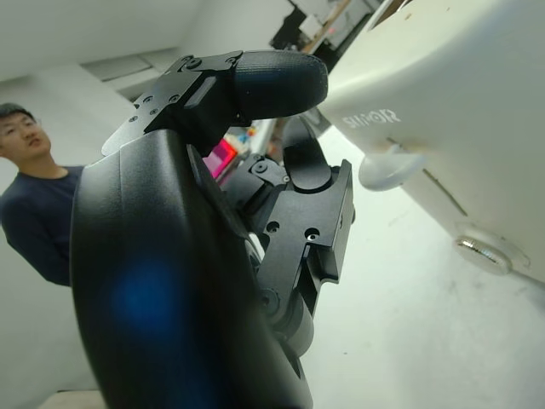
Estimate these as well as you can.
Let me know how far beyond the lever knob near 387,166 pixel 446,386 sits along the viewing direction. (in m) 0.042 metres.
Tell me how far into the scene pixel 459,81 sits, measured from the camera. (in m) 0.077 metres.
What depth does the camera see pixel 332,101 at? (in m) 0.130 metres.
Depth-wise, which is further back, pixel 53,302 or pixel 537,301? Pixel 53,302.
